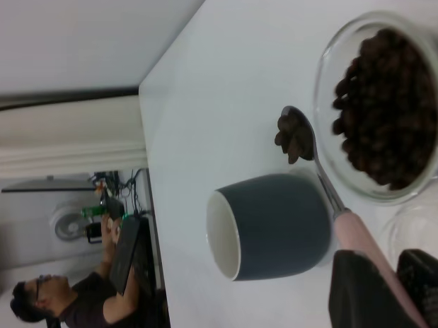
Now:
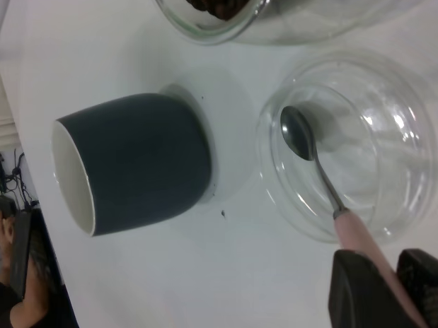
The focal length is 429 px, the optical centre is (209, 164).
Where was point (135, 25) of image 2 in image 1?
[279, 114]
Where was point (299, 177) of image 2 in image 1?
hidden
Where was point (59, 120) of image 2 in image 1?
[219, 190]
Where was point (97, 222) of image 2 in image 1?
[240, 273]
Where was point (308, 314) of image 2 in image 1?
out of view
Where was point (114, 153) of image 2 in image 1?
[260, 224]
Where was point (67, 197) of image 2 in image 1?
[212, 244]
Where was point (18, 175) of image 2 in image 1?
[132, 185]
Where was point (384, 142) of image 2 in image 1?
out of view
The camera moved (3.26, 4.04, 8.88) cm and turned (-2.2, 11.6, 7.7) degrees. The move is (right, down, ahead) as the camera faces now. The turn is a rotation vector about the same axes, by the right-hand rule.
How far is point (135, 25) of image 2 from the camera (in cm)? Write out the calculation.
Same point in image 1: (279, 114)
Lens distortion: small
With the camera's turn undone = (279, 114) rotated by (2.2, -11.6, -7.7) degrees = (184, 95)
Parallax in y = 95 - 25 = 70 px
Pixels from centre = 95 - 164 = -69 px
Depth = (focal length * move down - pixels from centre * move ahead) / parallax = (429 * 4.04 - (-69) * 8.88) / 70 = (1733.16 - (-612.72)) / 70 = 2345.88 / 70 = 33.5 cm
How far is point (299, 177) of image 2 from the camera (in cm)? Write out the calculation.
Same point in image 1: hidden, so can't triangulate
Estimated depth ~ 23.0 cm
